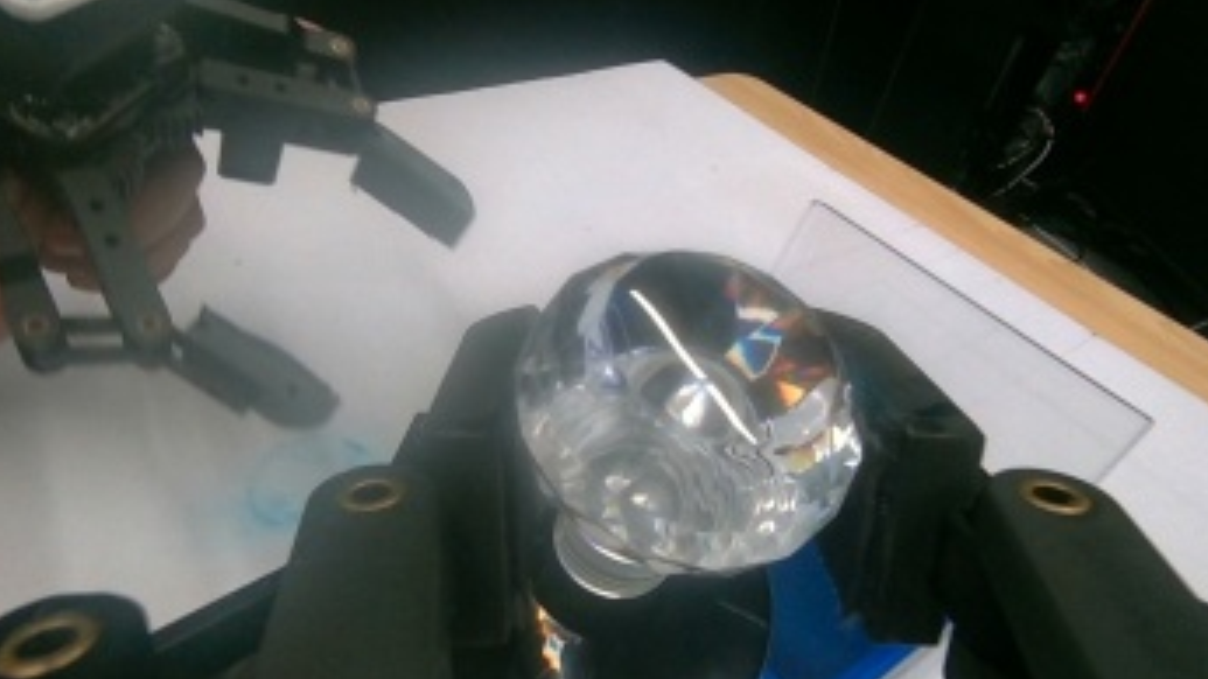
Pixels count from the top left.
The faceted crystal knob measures 3.6cm across.
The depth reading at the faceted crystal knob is 8.2cm.
